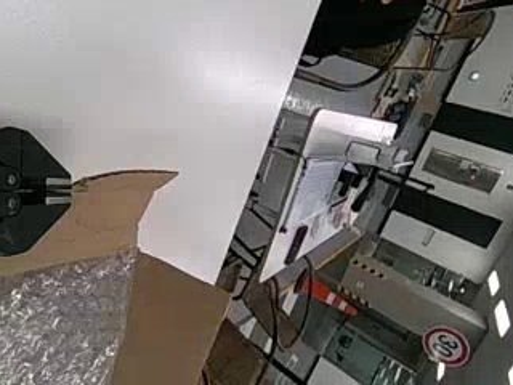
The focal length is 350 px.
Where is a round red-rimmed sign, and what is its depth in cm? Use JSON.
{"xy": [444, 342], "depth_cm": 396.5}
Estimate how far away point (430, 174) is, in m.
8.469
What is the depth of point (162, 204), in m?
0.411
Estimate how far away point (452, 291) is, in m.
8.232
